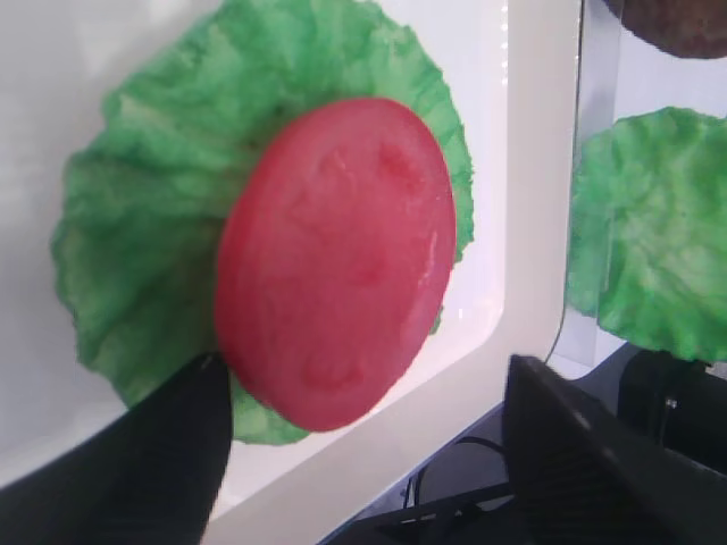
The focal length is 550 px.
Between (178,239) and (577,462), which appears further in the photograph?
(178,239)

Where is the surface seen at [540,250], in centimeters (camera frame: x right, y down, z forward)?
(7.4, 0.1, 23.7)

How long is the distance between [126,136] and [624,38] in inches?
9.83

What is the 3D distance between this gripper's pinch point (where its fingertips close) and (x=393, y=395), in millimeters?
107

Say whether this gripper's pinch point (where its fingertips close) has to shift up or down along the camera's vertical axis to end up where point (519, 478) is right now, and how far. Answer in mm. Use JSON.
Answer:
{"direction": "down", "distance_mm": 18}

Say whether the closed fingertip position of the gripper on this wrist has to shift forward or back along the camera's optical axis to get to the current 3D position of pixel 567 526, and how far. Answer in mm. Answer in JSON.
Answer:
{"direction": "back", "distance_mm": 31}

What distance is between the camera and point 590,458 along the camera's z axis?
0.081 metres

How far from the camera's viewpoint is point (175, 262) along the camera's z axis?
121 mm

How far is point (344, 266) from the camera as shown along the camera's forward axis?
0.432 feet

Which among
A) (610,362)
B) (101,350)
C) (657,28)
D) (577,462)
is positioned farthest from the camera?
(610,362)

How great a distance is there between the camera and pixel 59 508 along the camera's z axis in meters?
0.065

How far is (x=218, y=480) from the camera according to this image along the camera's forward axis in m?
0.113

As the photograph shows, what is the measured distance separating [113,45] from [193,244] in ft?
0.151

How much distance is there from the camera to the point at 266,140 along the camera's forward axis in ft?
0.425

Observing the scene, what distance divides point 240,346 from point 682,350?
23.6 centimetres

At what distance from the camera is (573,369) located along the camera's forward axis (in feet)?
1.068

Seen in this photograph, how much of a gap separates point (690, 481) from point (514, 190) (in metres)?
0.171

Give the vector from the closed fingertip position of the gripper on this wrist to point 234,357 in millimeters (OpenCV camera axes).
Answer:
(-30, -4, 1)

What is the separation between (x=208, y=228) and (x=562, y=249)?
159 millimetres

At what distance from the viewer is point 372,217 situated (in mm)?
134

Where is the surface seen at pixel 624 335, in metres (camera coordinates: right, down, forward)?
(0.134, 0.046, 0.290)

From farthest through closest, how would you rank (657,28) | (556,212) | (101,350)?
(556,212), (657,28), (101,350)

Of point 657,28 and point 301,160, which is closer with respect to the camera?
point 301,160

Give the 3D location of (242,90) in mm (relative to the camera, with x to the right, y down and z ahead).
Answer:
(-27, -34, 121)

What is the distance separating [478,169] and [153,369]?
0.145 m

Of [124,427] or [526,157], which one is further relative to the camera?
[526,157]

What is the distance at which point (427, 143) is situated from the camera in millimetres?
143
